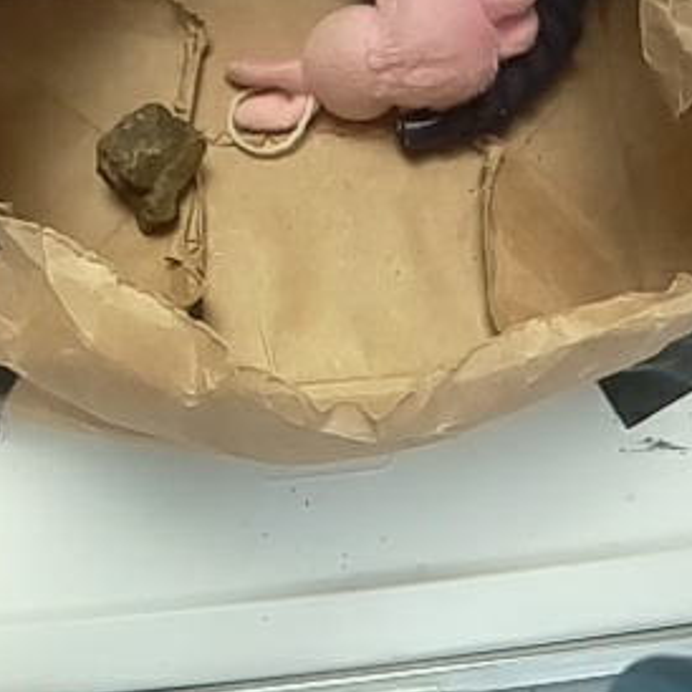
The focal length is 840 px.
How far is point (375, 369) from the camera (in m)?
0.291
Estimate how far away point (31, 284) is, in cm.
17.4
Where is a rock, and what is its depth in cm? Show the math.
Location: (152, 152)
Edges: (124, 118), (181, 195)
Span in the image = sqrt((181 - 124)^2 + (195 - 118)^2) = 96 px
Real span ≈ 3.2 cm
Distance from the camera = focal length * real span / span in the image = 840 * 3.2 / 96 = 28.0 cm
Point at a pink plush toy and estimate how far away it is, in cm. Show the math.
Location: (423, 51)
Edges: (241, 85), (531, 8)
Span in the image = sqrt((531 - 241)^2 + (85 - 8)^2) = 300 px
Real span ≈ 10.1 cm
Distance from the camera = focal length * real span / span in the image = 840 * 10.1 / 300 = 28.3 cm
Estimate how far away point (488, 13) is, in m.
0.262
